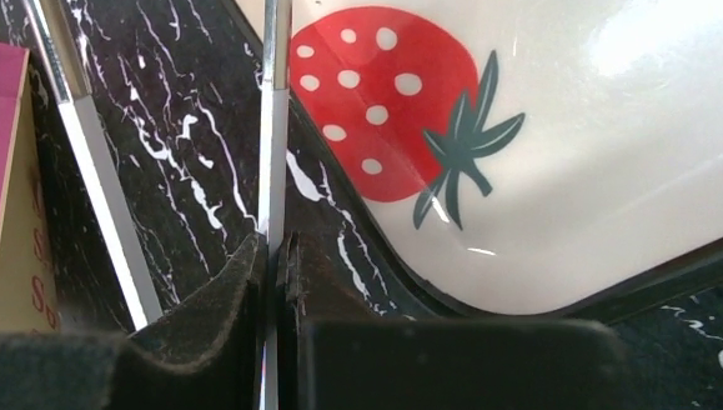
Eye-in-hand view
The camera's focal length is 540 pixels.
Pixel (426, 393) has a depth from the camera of 3.2 cm.
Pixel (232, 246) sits 26.2 cm from the camera.
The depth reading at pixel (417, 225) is 18.1 cm.
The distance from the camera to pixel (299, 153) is 21.8 cm.
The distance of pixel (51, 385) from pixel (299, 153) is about 18.9 cm.
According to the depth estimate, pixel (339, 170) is 19.1 cm from the camera.
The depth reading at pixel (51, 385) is 3.1 cm.
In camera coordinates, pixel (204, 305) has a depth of 9.4 cm.
